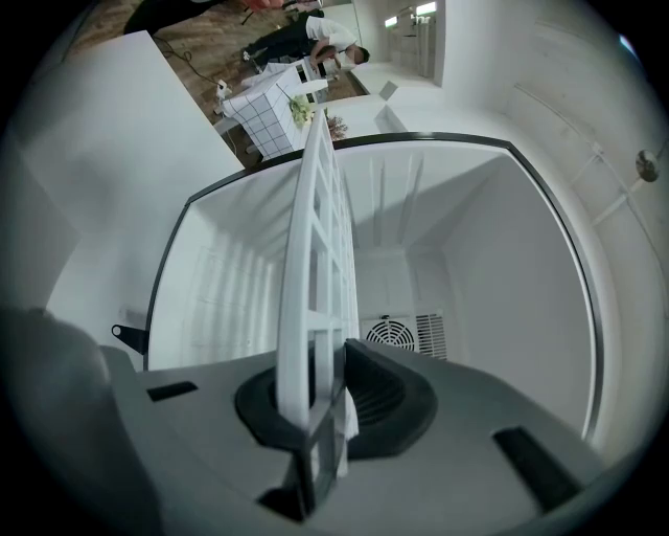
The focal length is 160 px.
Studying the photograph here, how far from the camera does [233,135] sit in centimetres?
111.7

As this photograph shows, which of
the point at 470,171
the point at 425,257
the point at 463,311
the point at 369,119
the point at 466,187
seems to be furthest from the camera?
the point at 369,119

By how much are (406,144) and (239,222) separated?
22.8 centimetres

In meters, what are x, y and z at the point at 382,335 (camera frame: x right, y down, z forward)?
(0.075, 0.120, 0.243)

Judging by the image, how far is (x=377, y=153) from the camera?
0.416 ft

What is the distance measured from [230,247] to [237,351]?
0.565 ft

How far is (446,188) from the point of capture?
0.509 feet

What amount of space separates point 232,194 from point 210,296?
0.476ft

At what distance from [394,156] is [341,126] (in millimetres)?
1410

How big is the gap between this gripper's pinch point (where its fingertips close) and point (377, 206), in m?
0.163

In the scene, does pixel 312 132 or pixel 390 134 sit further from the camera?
pixel 390 134

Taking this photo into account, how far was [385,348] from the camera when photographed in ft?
0.291

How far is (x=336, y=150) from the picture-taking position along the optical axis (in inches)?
5.18

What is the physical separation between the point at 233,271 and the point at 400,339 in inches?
11.72

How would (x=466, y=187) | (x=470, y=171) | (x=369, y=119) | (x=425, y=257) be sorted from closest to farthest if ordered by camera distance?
(x=470, y=171)
(x=466, y=187)
(x=425, y=257)
(x=369, y=119)

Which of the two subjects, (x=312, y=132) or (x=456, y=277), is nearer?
(x=312, y=132)

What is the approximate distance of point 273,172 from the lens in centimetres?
14.3

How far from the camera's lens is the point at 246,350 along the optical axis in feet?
0.762

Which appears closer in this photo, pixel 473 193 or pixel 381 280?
pixel 473 193

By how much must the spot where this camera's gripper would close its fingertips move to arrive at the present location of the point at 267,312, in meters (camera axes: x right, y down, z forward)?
(-0.133, 0.046, 0.187)

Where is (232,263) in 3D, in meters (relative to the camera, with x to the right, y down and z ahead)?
(-0.172, 0.000, 0.232)

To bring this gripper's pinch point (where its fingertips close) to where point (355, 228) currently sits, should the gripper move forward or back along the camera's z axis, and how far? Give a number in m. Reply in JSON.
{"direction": "forward", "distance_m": 0.128}

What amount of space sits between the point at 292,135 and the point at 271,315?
84.4 cm

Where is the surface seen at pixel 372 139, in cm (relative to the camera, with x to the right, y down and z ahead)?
(3.5, -12.0, 12.8)

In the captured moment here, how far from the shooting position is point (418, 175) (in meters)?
0.144

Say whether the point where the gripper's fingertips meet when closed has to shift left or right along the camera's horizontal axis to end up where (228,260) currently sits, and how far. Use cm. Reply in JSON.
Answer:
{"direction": "left", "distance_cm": 16.8}

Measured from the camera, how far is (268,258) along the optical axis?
300 millimetres
